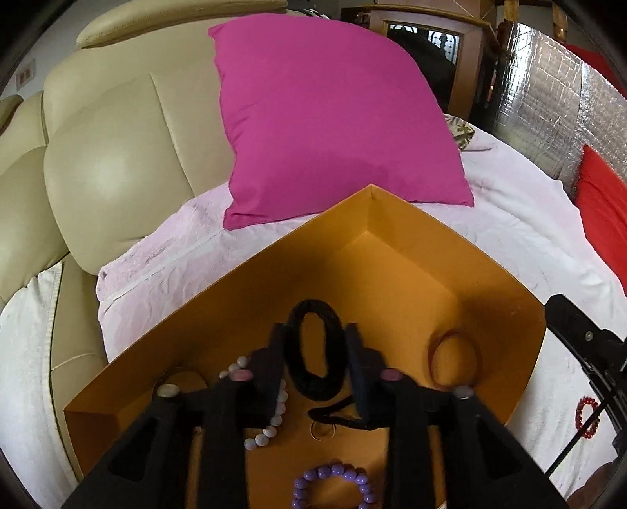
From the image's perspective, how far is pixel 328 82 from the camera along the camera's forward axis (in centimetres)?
22.5

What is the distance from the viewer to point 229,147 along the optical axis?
0.295 metres

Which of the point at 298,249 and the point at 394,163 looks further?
the point at 394,163

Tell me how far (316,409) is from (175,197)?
0.299 meters

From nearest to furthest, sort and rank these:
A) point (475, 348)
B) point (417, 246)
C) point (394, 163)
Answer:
1. point (475, 348)
2. point (417, 246)
3. point (394, 163)

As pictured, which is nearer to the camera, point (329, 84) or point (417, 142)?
point (329, 84)

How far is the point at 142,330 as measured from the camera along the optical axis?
0.205 metres

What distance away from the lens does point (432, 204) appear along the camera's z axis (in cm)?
31.8

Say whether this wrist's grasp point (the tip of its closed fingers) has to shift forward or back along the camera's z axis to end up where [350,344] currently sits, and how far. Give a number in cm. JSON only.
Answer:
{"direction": "back", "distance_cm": 3.5}

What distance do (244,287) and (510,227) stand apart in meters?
0.425

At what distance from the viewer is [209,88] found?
0.838 feet

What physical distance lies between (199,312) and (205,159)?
231 mm

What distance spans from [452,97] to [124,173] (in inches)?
33.93

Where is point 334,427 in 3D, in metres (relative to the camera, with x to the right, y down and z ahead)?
(0.015, 0.110, 0.140)

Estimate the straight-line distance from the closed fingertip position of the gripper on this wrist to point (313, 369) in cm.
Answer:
5.8

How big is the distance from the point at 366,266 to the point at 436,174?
0.195 m

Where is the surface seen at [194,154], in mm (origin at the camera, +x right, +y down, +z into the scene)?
(-162, -156, 273)

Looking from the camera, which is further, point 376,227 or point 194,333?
point 376,227

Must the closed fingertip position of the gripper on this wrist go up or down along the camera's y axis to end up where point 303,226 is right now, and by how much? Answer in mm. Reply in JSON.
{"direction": "up", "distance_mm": 67}

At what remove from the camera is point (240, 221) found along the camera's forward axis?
0.899ft

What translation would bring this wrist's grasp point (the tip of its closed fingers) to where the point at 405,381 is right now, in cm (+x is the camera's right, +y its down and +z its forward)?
(3.2, 0.5, -5.7)

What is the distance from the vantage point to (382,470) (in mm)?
117

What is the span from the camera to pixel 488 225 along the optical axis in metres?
0.303

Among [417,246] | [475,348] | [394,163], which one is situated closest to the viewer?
[475,348]

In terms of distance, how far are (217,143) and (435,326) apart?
1.124 ft

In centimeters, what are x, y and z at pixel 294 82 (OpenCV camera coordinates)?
(-2.2, -21.5, 21.5)

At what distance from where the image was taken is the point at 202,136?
27.0 centimetres
